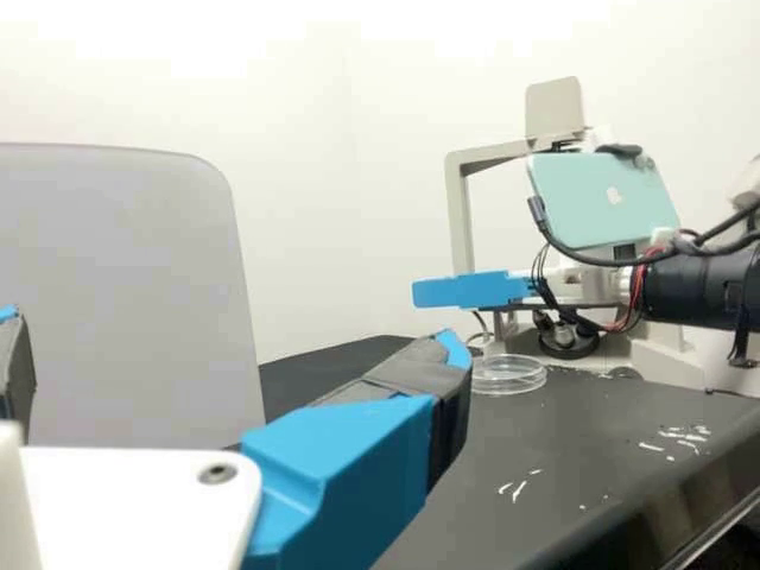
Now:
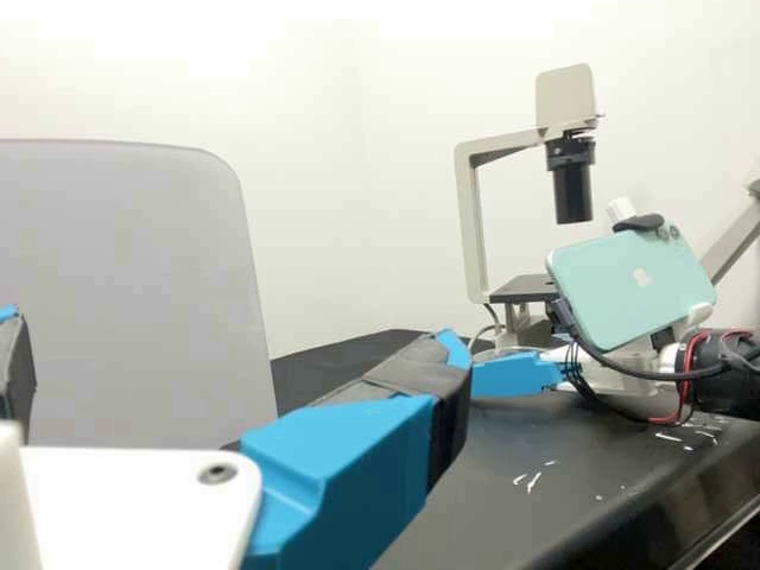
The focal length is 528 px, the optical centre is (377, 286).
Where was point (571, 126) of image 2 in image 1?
[560, 138]
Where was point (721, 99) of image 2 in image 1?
[706, 114]
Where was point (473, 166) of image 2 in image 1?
[463, 175]
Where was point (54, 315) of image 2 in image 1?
[41, 318]
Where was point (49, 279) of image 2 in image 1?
[37, 283]
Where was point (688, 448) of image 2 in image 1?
[670, 458]
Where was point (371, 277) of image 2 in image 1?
[361, 283]
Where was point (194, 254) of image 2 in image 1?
[184, 259]
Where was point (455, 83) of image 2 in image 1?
[447, 93]
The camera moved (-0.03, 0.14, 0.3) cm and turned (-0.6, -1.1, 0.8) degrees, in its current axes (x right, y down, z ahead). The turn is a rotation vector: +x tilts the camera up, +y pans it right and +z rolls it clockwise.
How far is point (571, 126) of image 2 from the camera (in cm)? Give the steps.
In image 1: (560, 138)
Lens distortion: small
Without the rotation = (560, 138) rotated by (0.6, 1.1, -0.8) degrees = (570, 128)
Disparity in y = 128 - 126 = 2 px, too small to triangulate
Depth by eye ≈ 63.2 cm
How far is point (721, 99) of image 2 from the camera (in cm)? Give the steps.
In image 1: (706, 114)
Lens distortion: small
Without the rotation = (706, 114) rotated by (0.6, 1.1, -0.8) degrees = (719, 101)
Disparity in x = 719 - 721 = -2 px, too small to triangulate
Depth by eye ≈ 73.0 cm
